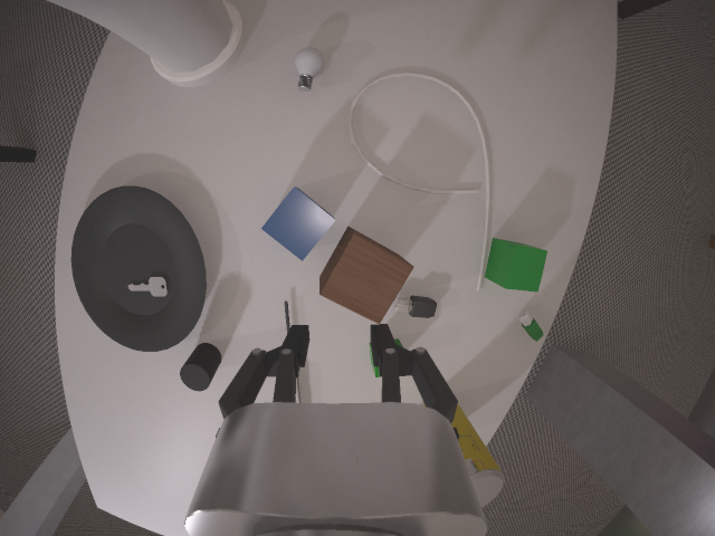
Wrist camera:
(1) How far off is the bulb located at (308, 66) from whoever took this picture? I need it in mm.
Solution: around 222 mm
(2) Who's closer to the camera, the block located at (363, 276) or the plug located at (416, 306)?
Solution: the block
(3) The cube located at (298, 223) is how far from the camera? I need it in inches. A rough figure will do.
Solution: around 9 in
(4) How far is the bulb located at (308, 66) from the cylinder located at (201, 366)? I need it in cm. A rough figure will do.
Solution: around 27 cm
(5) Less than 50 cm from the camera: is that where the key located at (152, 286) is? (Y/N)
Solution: Y
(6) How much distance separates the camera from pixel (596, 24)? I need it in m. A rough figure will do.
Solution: around 0.25 m
